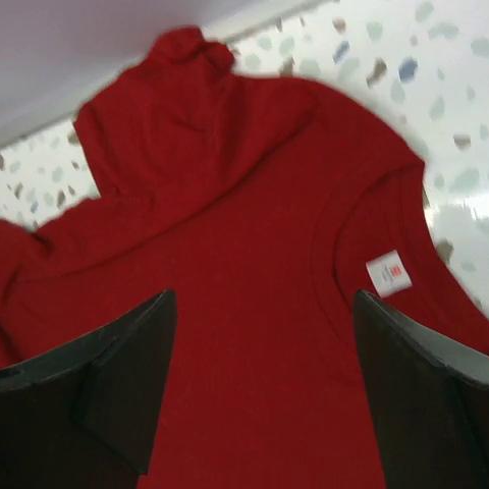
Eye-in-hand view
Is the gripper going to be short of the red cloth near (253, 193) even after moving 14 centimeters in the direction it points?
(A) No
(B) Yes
(B) Yes
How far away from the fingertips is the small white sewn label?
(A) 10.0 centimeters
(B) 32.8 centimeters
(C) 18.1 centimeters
(C) 18.1 centimeters
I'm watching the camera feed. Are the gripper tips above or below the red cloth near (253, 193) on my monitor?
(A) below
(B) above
(A) below
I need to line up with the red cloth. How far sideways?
1.1 centimeters to the left
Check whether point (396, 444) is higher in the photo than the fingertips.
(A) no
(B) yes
(A) no
